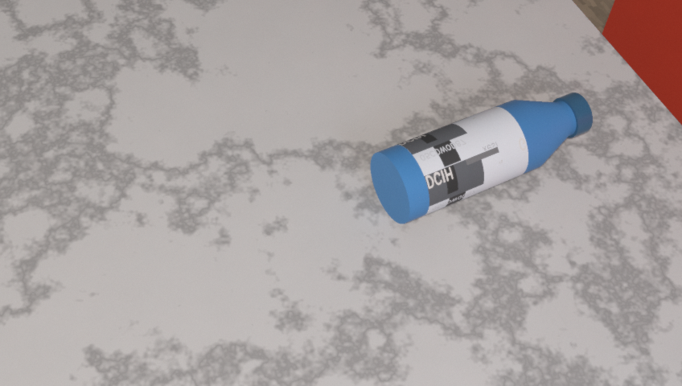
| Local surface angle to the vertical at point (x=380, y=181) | 0° |
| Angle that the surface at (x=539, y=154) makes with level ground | 74° |
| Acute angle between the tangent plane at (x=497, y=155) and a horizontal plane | 46° |
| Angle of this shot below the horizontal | 53° |
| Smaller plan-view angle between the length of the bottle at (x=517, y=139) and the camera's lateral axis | 29° |
